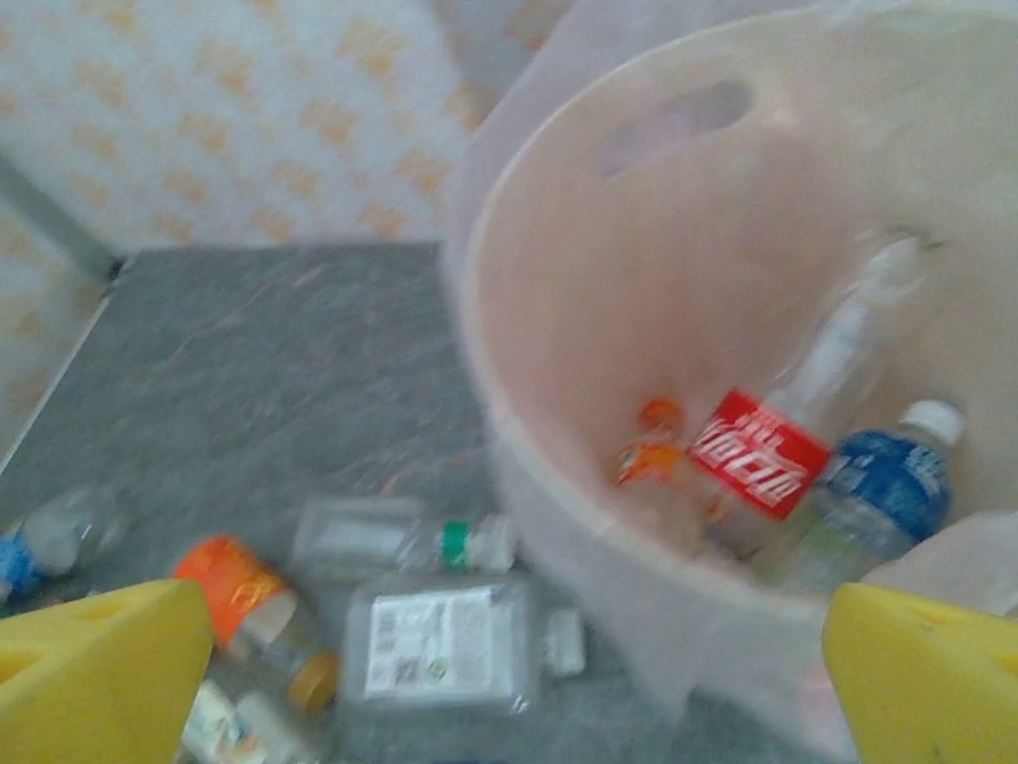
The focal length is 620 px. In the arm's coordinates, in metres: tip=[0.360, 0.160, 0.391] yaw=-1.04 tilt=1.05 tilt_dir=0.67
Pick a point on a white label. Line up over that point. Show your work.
White label: at (433, 640)
Where the gripper would land: (657, 741)
Offset right in the picture ≈ -0.136 m
Offset up in the picture ≈ 0.058 m
Picture right, in the arm's axes = (cos(yaw), sin(yaw)) = (cos(-1.04), sin(-1.04)) = (0.506, -0.862)
Picture up, in the arm's axes = (-sin(yaw), cos(yaw)) = (0.862, 0.506)
Move = offset right × picture right + offset up × picture up = -0.136 × (0.506, -0.862) + 0.058 × (0.862, 0.506) = (-0.019, 0.147) m
Goal = tip + move = (0.360, 0.160) + (-0.019, 0.147) = (0.341, 0.307) m
Length of the move = √((-0.019)² + 0.147²) = 0.148 m
Lined up before the move (within 0.02 m)? 0.148 ≥ 0.02, so no
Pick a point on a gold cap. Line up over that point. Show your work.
Gold cap: at (312, 688)
Where the gripper would land: (657, 741)
Offset right in the picture ≈ -0.226 m
Offset up in the picture ≈ 0.032 m
Picture right, in the arm's axes = (cos(yaw), sin(yaw)) = (cos(-1.04), sin(-1.04)) = (0.506, -0.862)
Picture up, in the arm's axes = (-sin(yaw), cos(yaw)) = (0.862, 0.506)
Move = offset right × picture right + offset up × picture up = -0.226 × (0.506, -0.862) + 0.032 × (0.862, 0.506) = (-0.087, 0.211) m
Goal = tip + move = (0.360, 0.160) + (-0.087, 0.211) = (0.273, 0.371) m
Length of the move = √((-0.087)² + 0.211²) = 0.228 m
Lined up before the move (within 0.02 m)? 0.228 ≥ 0.02, so no
